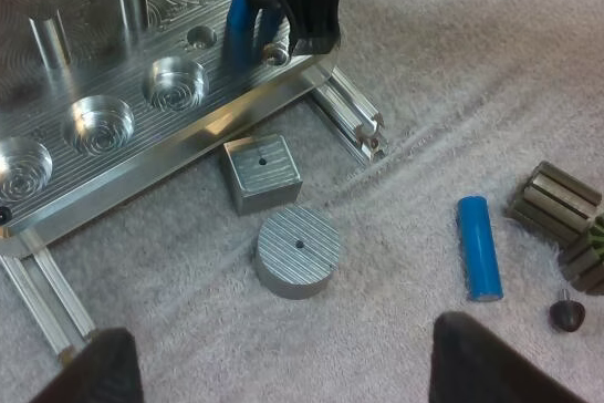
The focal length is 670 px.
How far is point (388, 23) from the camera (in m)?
0.519
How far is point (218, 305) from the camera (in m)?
0.401
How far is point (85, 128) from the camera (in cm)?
38.9
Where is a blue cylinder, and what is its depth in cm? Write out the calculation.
Location: (475, 224)
Endpoints: (471, 197), (487, 300)
Size in the image = sqrt((487 - 471)**2 + (300 - 197)**2) = 104 px
Actual size ~ 6.5 cm
Distance = focal length * actual size / size in the image = 670 * 6.5 / 104 = 41.9 cm
